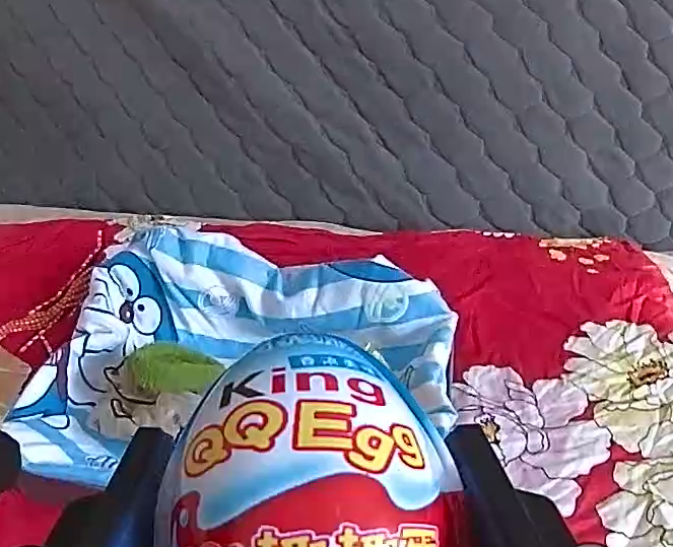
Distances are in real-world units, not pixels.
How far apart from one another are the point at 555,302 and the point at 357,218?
28.9 centimetres

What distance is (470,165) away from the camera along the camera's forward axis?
73.1 centimetres

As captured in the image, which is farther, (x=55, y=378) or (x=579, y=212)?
(x=579, y=212)

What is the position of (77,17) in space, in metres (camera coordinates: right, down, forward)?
(-0.322, -0.323, 0.688)

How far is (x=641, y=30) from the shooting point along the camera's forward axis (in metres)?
0.65

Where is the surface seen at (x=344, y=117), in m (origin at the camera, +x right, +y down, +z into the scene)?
(0.010, -0.184, 0.721)

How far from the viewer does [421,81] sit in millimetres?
699

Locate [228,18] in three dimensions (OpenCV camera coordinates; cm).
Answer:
(-12.5, -30.0, 68.3)

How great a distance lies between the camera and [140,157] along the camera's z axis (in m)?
0.76

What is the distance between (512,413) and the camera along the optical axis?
0.46 metres

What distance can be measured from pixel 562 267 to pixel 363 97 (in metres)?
0.30

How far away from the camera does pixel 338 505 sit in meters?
0.08

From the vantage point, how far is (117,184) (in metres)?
0.77

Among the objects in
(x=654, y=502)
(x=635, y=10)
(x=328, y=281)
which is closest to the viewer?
(x=654, y=502)

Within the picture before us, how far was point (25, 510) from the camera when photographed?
384 mm

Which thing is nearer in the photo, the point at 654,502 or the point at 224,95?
the point at 654,502

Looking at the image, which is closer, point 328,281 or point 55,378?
point 55,378

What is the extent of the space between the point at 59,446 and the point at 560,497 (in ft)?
1.12

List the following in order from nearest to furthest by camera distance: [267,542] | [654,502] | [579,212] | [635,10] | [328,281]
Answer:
[267,542] → [654,502] → [328,281] → [635,10] → [579,212]

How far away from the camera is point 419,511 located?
0.270ft

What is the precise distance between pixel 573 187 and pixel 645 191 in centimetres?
10.0

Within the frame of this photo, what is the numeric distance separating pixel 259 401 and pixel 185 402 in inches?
14.14
